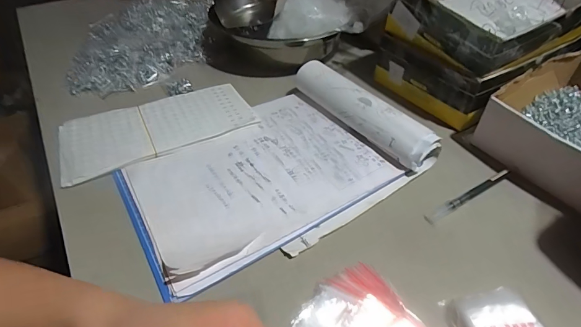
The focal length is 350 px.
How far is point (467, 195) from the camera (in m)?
0.37
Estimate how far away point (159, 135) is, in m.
0.46
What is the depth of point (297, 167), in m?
0.37
